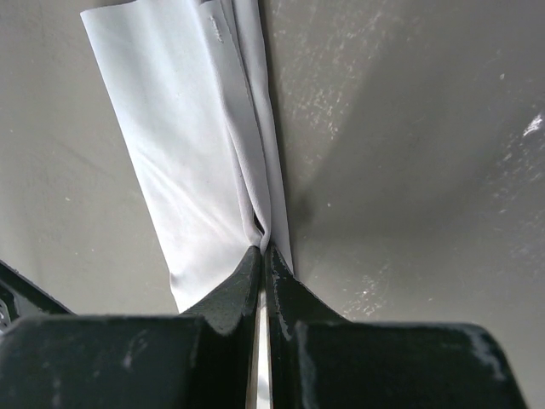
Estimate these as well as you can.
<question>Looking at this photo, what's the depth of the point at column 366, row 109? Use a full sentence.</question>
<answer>The point at column 366, row 109 sits 4.4 inches from the camera.</answer>
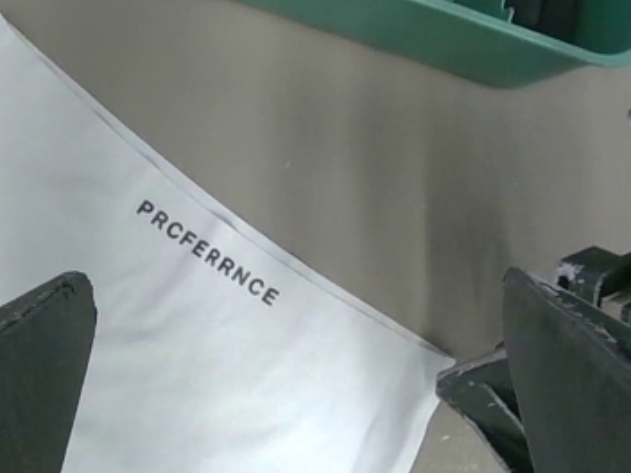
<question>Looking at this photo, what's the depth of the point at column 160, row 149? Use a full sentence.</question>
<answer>The point at column 160, row 149 sits 13.0 inches from the camera.</answer>
